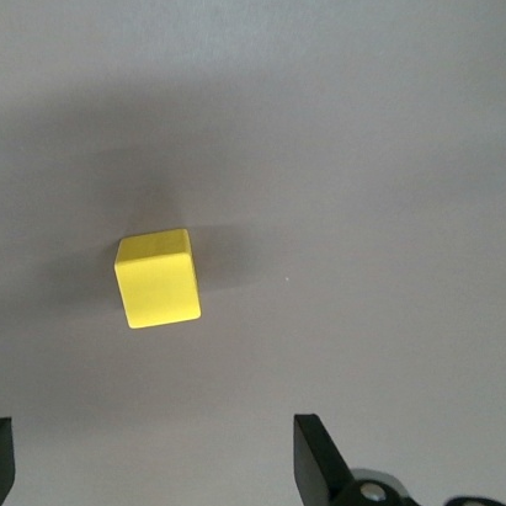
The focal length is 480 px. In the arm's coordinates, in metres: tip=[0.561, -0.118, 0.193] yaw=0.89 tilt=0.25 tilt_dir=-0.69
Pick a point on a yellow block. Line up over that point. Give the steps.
Yellow block: at (155, 273)
Going straight down, the gripper lands at: (166, 256)
Error right in the picture ≈ -0.007 m
Error up in the picture ≈ -0.012 m
Picture right, in the arm's axes = (cos(yaw), sin(yaw)) = (cos(0.89), sin(0.89)) = (0.629, 0.777)
Picture up, in the arm's axes = (-sin(yaw), cos(yaw)) = (-0.777, 0.629)
Move = error right × picture right + error up × picture up = -0.007 × (0.629, 0.777) + (-0.012) × (-0.777, 0.629) = (0.005, -0.013) m
New position = tip + move = (0.561, -0.118) + (0.005, -0.013) = (0.566, -0.131) m
Length of the move = √(0.005² + (-0.013)²) = 0.014 m
Already lined up (within 0.02 m)? 0.014 < 0.02, so yes
